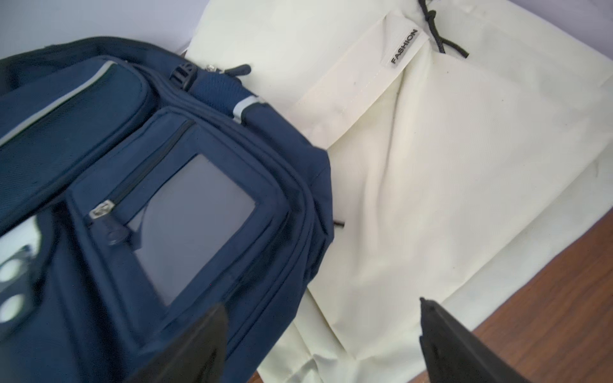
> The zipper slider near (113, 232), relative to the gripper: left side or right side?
left
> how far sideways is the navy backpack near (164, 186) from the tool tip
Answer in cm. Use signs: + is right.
-12.2
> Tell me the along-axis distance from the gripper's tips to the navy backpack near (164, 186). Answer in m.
0.104
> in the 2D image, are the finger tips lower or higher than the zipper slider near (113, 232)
Lower
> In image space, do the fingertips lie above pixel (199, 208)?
Nope
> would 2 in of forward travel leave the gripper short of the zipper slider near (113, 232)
Yep
